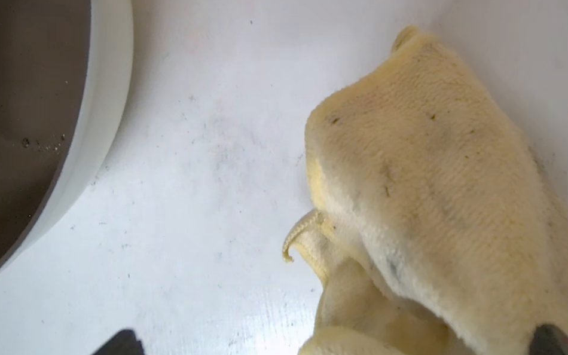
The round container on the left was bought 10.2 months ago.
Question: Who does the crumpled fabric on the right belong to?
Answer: I can't tell from the photo who owns it.

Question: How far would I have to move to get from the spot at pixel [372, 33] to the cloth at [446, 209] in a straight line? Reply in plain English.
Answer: Somewhere around 142 mm.

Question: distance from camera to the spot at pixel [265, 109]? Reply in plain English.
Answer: The camera is 261 mm from the spot at pixel [265, 109].

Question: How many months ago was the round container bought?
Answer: 10.2 months ago

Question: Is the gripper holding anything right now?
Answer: No, nothing visible

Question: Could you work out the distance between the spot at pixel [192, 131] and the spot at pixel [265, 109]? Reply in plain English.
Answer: ~56 mm

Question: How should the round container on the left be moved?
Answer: Keep it level and steady

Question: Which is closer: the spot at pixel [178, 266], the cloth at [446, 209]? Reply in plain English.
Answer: It's the cloth at [446, 209].

